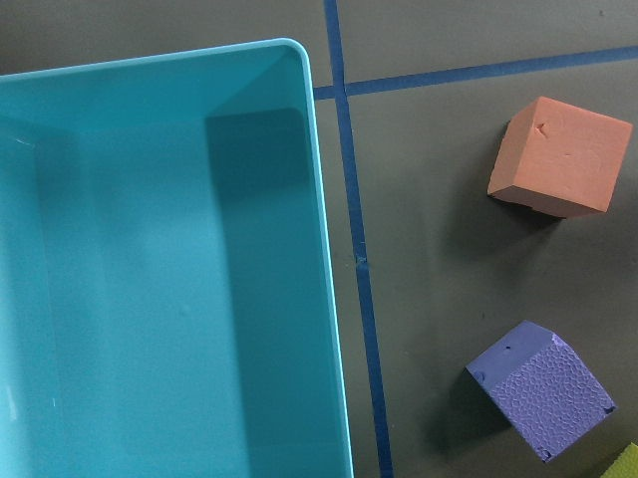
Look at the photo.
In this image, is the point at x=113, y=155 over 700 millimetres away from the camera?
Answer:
No.
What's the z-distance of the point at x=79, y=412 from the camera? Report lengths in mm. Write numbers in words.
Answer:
Three hundred seventy-one millimetres.
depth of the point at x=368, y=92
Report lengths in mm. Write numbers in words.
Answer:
Three hundred sixty-two millimetres.
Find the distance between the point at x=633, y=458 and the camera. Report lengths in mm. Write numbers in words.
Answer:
Three hundred forty-four millimetres.
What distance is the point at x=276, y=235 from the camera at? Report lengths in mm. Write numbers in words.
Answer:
Three hundred sixty-four millimetres.
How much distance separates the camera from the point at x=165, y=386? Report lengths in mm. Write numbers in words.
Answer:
Three hundred sixty-eight millimetres.
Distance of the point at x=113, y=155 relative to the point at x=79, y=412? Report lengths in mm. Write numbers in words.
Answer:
Two hundred eight millimetres.
